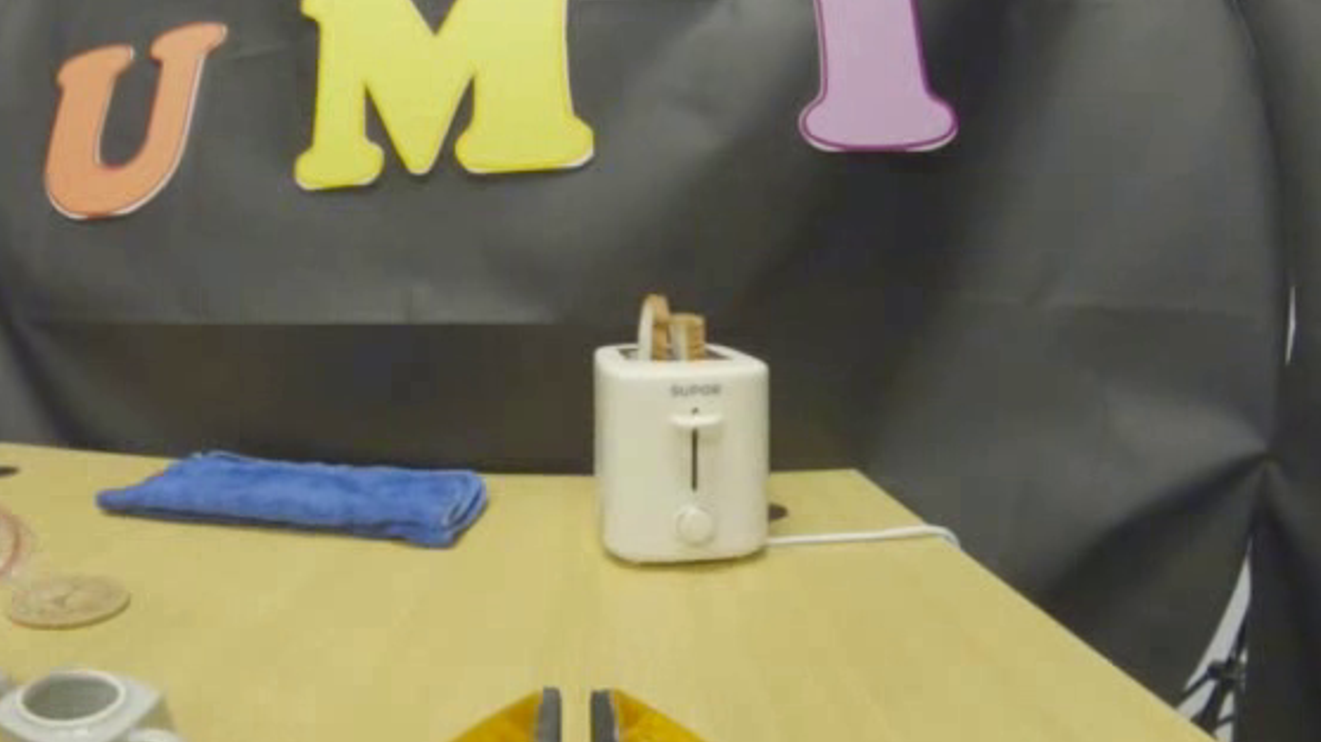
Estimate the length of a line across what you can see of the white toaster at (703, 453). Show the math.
Real size ≈ 12.4 cm
Opposite edges: (596, 453), (767, 453)
Size in the image = 767 − 596 = 171 px
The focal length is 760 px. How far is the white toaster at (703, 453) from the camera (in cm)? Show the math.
Distance from the camera = focal length × real size ÷ size in the image = 760 × 12.4 ÷ 171 = 55.1 cm
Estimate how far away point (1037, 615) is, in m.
0.380
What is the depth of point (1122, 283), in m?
0.595
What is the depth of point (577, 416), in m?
0.775
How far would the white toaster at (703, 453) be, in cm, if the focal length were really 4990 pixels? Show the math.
Distance from the camera = focal length × real size ÷ size in the image = 4990 × 12.4 ÷ 171 = 361.8 cm
